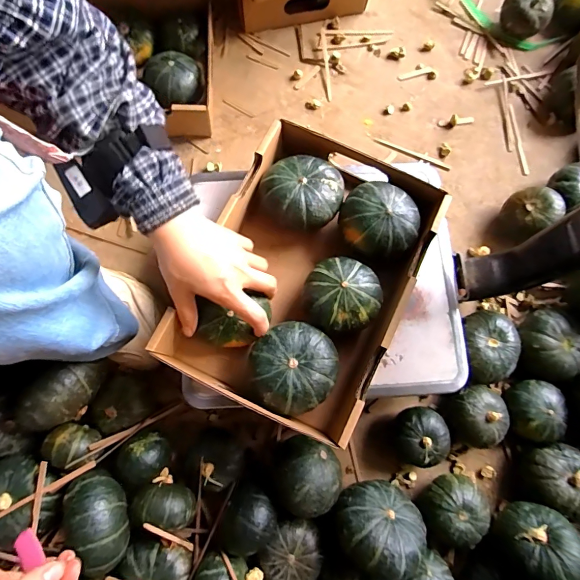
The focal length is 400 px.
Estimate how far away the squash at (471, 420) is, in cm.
51.3
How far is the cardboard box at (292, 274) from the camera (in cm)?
45.6
